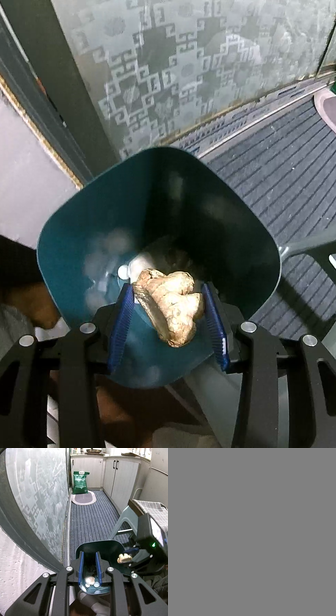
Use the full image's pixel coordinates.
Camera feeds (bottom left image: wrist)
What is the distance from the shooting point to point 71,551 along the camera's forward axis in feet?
2.081

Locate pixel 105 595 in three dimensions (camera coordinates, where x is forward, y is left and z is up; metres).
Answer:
(0.405, -0.136, -0.437)

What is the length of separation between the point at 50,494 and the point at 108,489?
42.86 inches

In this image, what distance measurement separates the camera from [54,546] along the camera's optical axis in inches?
13.77

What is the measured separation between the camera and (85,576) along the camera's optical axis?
1.604 ft

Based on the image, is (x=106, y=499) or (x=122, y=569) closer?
(x=122, y=569)

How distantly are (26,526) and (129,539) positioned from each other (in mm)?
791

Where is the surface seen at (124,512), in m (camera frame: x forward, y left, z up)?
(0.334, -0.191, 0.092)

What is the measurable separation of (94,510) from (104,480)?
0.755 meters

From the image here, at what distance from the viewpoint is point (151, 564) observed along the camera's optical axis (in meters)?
0.109

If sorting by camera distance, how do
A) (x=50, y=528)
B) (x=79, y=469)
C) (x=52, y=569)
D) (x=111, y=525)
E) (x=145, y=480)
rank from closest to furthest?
1. (x=52, y=569)
2. (x=50, y=528)
3. (x=145, y=480)
4. (x=111, y=525)
5. (x=79, y=469)

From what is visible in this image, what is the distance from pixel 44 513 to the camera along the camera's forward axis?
25.9 centimetres

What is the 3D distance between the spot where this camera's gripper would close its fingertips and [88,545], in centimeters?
23.6

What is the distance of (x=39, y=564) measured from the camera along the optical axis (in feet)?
0.423

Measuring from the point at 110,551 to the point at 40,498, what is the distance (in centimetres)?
41.2

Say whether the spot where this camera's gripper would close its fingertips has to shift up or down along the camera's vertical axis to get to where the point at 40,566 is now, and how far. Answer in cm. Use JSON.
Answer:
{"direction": "down", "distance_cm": 3.2}

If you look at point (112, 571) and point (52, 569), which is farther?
point (52, 569)

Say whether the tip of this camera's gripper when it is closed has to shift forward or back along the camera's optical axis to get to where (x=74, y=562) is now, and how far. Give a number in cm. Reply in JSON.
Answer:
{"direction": "back", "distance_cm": 3.0}

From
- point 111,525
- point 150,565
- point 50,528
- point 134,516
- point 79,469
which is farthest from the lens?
point 79,469

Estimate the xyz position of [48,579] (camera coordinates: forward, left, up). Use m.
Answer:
(0.062, 0.035, -0.046)

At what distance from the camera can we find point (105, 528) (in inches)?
30.66

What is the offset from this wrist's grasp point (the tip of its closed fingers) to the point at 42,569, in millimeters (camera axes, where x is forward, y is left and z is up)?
(9, 97, -41)

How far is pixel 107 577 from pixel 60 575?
1.90 inches

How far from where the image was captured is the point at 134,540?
67.4 centimetres

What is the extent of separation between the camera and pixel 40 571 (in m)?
0.126

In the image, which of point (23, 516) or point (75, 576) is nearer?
point (75, 576)

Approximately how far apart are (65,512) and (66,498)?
179 millimetres
